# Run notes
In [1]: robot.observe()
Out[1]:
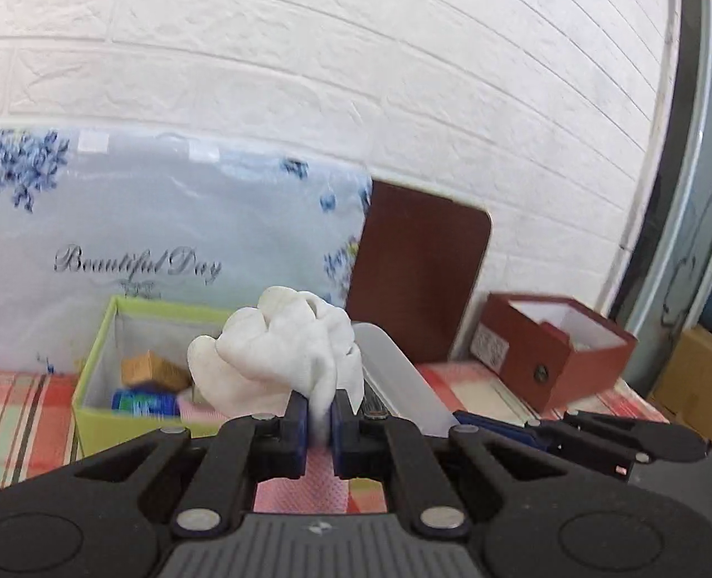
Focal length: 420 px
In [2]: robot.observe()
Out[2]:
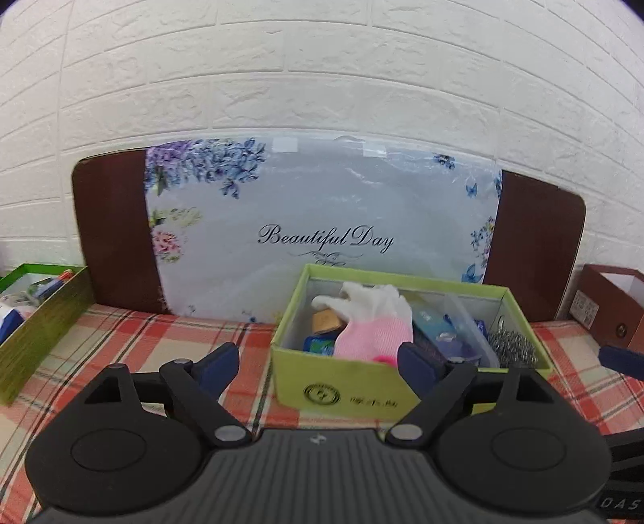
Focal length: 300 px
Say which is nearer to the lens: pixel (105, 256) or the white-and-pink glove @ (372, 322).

The white-and-pink glove @ (372, 322).

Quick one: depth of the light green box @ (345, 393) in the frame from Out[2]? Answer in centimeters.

Approximately 27 centimetres.

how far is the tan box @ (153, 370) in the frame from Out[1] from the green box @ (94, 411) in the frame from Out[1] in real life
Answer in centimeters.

Approximately 7 centimetres.

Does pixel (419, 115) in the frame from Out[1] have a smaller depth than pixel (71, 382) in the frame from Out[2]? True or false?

False.

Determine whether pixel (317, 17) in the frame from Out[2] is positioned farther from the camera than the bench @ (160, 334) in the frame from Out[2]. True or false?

False.

